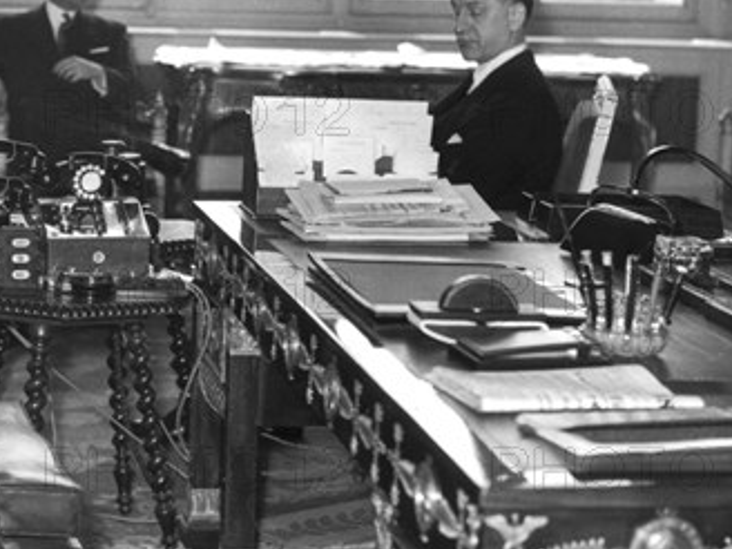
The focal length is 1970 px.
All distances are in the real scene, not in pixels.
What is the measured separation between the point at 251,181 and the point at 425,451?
1.92 m

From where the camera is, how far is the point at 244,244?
12.9 feet

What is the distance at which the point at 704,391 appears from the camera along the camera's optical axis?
2.65 metres

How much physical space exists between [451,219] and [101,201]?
1.06 meters

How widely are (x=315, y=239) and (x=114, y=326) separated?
1184 millimetres

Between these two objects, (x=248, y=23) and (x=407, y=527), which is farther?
(x=248, y=23)

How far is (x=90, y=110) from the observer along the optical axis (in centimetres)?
773

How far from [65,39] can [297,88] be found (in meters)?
0.98

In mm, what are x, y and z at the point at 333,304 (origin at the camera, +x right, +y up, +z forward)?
(-53, -49, 3234)

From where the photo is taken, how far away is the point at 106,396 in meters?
6.17

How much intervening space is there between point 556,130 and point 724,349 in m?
2.50

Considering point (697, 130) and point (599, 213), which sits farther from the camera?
point (697, 130)

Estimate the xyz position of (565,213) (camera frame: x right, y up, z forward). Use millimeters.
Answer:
(409, 126, 4072)

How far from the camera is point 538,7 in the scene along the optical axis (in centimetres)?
944

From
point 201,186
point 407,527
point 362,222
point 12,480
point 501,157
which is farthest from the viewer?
point 201,186

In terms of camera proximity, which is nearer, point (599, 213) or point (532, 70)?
point (599, 213)

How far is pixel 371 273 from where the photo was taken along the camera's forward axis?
3.37 metres

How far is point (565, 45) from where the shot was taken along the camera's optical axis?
30.2 feet

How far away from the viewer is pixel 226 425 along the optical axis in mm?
4213

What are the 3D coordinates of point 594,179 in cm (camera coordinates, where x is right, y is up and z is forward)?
(59, 25, 515)

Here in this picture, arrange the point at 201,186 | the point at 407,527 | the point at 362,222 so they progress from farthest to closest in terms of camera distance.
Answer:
the point at 201,186 → the point at 362,222 → the point at 407,527

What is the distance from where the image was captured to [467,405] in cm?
252

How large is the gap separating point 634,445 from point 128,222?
2.41 m
